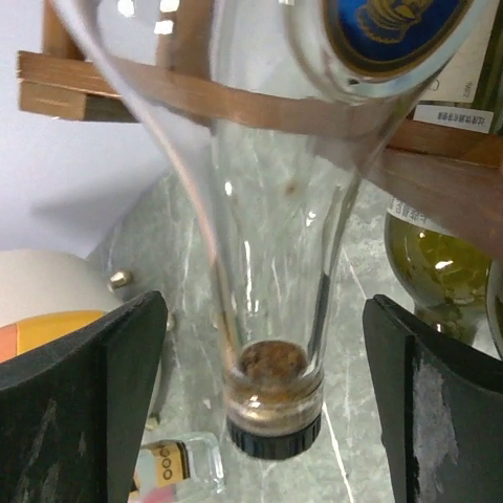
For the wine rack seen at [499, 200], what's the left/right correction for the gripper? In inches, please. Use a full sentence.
The off-center distance of the wine rack seen at [499, 200] from the gripper centerline is 1.2 in right.
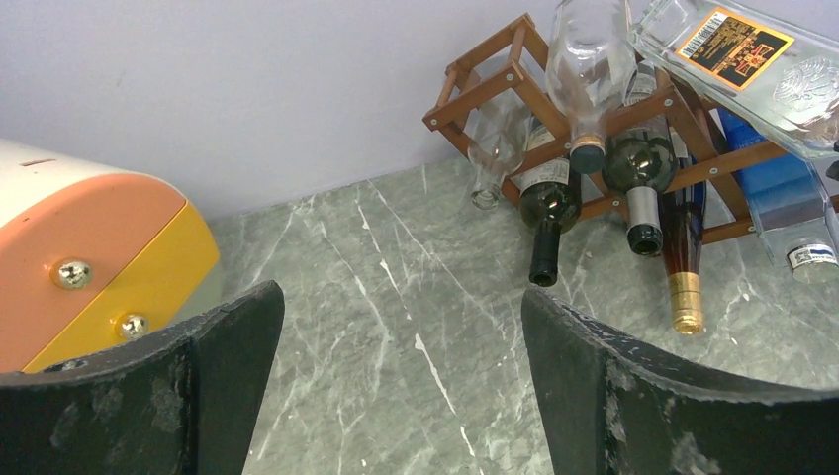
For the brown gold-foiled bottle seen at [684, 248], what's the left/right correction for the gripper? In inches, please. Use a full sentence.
The off-center distance of the brown gold-foiled bottle seen at [684, 248] from the gripper centerline is 12.0 in right.
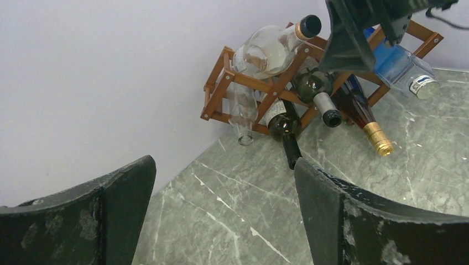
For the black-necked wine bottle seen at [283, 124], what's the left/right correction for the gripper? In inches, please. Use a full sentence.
The off-center distance of the black-necked wine bottle seen at [283, 124] from the gripper centerline is 4.2 in right.
